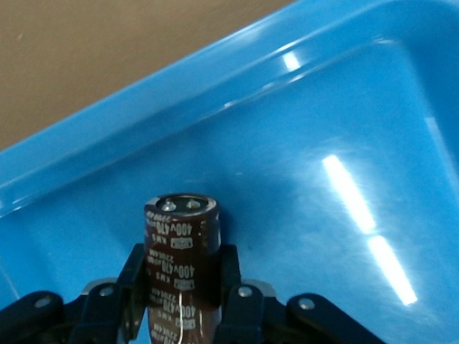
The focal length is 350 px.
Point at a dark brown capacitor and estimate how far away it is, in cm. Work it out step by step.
Pixel: (180, 262)
Edge pixels: (148, 276), (218, 274)
Size in the image = sqrt((218 - 148)**2 + (276 - 274)**2) = 70 px
True size ~ 2.8 cm
Depth = focal length * true size / size in the image = 350 * 2.8 / 70 = 14.0 cm
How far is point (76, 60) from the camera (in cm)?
15.9
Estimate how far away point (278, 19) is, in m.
0.116
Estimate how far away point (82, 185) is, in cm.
16.4
